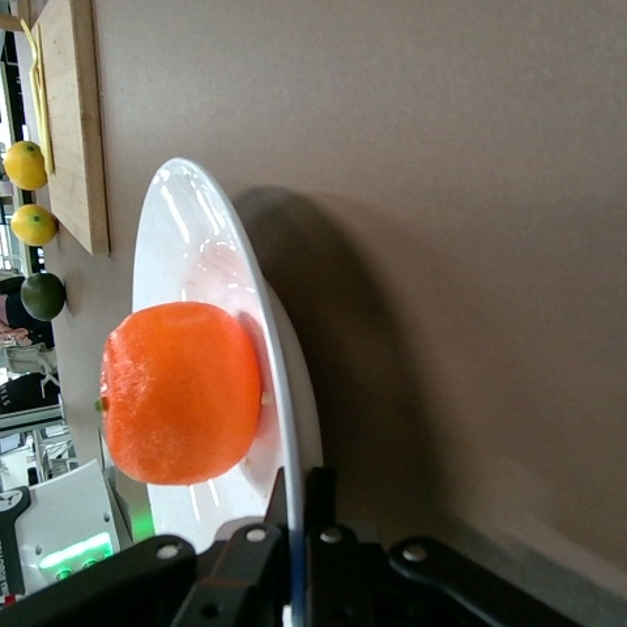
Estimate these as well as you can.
| the orange located at (x=180, y=378) width, estimated | 2.3in |
| larger camera distance the orange located at (x=180, y=378) or the white plate | the white plate |
